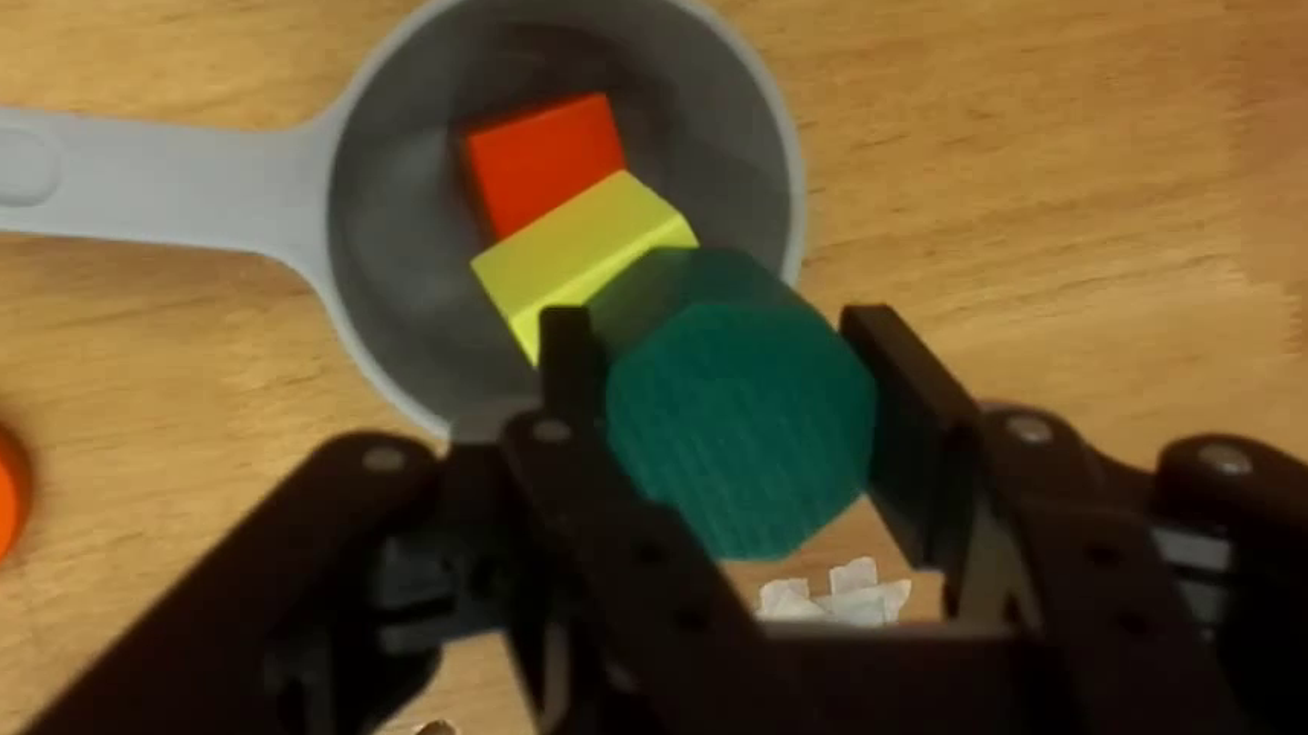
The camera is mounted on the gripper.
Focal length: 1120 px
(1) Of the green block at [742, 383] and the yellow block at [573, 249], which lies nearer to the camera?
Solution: the green block
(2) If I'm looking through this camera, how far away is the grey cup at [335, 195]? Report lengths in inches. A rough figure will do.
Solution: 8 in
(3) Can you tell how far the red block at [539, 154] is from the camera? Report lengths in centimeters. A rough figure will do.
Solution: 21 cm
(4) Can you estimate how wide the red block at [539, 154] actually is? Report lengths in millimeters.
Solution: 18 mm
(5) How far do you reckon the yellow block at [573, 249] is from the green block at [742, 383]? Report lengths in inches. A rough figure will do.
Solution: 2 in
